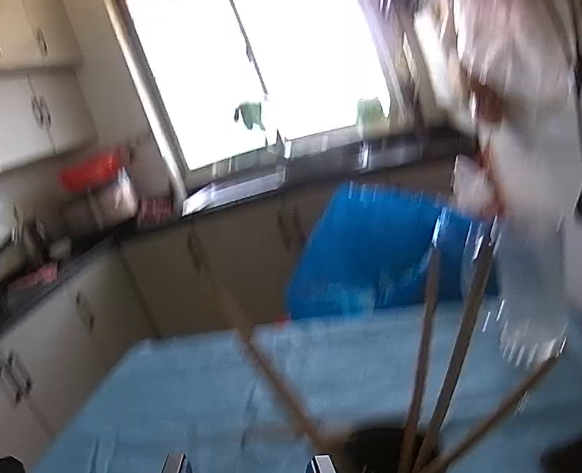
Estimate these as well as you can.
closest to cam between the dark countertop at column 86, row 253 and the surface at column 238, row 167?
The dark countertop at column 86, row 253.

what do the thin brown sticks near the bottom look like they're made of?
wood or bamboo

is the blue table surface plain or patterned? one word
plain

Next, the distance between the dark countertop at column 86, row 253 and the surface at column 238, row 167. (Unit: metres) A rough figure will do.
approx 0.9 metres

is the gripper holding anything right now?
nothing that I can see

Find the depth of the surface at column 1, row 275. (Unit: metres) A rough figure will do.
1.6 metres, roughly.

